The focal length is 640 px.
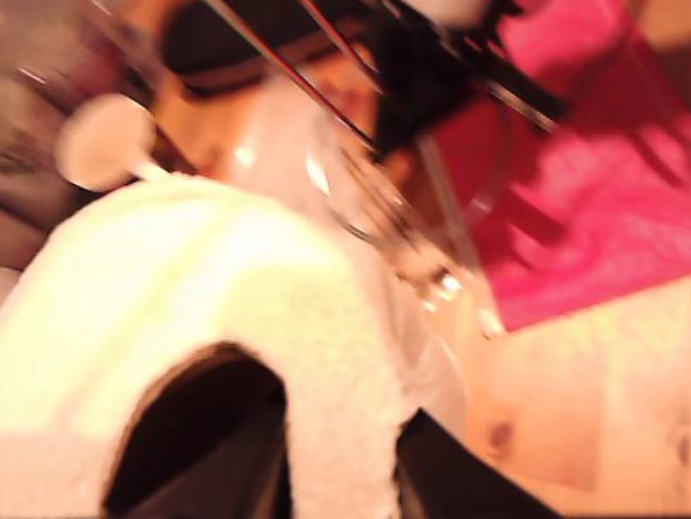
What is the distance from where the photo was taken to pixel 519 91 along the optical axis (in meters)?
0.348

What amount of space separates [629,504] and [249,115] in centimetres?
41.4

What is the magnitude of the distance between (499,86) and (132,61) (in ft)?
1.208

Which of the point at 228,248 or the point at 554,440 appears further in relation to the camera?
the point at 554,440

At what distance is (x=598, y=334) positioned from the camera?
405 mm

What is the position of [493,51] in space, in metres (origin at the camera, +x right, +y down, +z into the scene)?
(0.082, -0.115, 0.360)

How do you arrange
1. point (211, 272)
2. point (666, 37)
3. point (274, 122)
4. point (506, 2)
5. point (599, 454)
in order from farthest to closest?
point (274, 122) → point (666, 37) → point (599, 454) → point (506, 2) → point (211, 272)

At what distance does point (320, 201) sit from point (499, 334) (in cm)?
17.6

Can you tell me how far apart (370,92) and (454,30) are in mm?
214

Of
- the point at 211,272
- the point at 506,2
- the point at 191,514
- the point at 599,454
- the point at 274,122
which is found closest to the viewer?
the point at 191,514

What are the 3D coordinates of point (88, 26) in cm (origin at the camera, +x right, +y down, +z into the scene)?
(-21.6, -19.6, 52.8)

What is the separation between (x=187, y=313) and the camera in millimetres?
104

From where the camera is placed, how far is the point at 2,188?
49.6 centimetres

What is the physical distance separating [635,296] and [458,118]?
18.3cm

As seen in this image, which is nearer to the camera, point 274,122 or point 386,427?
point 386,427

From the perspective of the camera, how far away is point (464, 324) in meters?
0.434

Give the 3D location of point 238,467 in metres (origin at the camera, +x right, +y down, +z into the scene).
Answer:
(-0.016, 0.031, 0.096)

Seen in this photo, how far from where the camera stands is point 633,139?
442 millimetres

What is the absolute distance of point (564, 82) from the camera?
1.558 feet

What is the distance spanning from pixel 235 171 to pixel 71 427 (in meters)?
0.467

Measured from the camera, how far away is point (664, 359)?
0.387 m

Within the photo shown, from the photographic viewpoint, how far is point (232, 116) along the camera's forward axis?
578mm

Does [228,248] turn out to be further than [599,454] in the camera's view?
No
